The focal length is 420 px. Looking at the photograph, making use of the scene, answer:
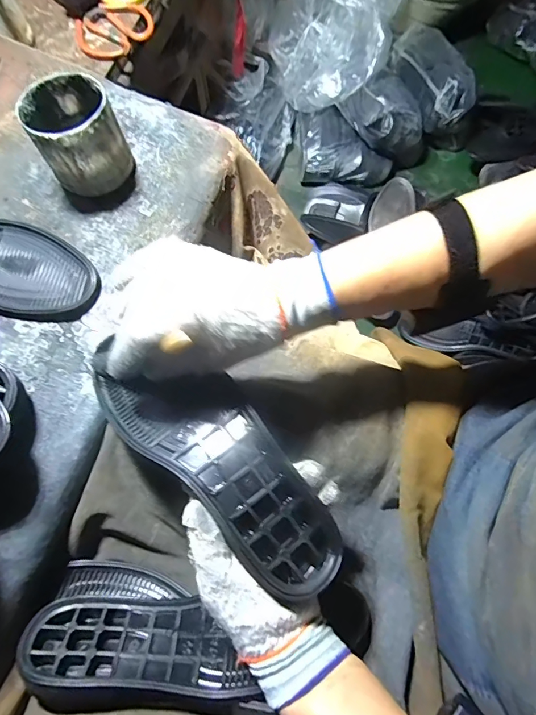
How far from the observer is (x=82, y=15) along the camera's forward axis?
66.1cm

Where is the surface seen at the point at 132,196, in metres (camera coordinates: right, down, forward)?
(-0.158, -0.187, 0.489)

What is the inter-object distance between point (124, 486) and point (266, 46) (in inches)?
50.14

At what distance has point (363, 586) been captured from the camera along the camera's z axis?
1.334 feet

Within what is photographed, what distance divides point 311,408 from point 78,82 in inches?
16.84

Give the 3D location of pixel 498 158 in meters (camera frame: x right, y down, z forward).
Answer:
(0.580, -0.501, 1.051)

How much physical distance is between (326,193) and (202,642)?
3.294 feet

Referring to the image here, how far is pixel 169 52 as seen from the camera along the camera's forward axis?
33.18 inches

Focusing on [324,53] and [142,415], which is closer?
[142,415]

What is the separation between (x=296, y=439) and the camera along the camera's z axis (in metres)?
0.40

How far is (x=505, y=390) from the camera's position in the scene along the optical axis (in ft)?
1.36

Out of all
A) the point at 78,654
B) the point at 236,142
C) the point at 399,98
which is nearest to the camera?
the point at 78,654

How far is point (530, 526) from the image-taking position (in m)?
0.24

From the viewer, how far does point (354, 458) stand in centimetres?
40.3

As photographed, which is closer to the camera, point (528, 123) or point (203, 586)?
point (203, 586)

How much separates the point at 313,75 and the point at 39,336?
103.4cm

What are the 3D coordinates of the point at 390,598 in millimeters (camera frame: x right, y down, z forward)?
(114, 223, 381)

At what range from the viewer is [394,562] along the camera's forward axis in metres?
0.40

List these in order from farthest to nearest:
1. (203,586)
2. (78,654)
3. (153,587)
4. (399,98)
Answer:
(399,98), (153,587), (78,654), (203,586)

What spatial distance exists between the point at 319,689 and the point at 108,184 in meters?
0.52

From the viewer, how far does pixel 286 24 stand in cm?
110.0

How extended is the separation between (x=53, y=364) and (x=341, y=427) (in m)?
0.30

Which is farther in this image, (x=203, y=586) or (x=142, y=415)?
(x=142, y=415)
